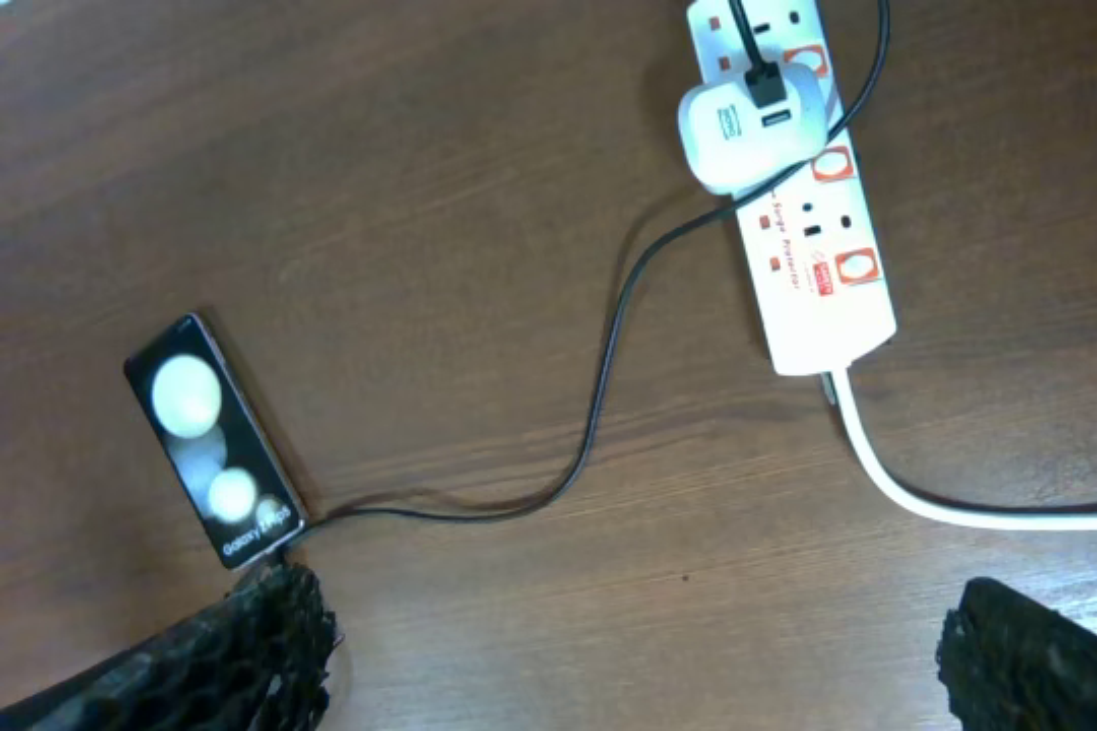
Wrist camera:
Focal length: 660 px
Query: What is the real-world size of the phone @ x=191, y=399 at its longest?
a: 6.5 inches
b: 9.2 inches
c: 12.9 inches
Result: a
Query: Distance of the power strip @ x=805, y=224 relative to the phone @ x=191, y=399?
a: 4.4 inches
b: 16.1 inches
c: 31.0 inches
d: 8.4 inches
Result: b
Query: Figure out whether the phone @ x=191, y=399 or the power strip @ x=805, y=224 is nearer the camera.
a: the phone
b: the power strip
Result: b
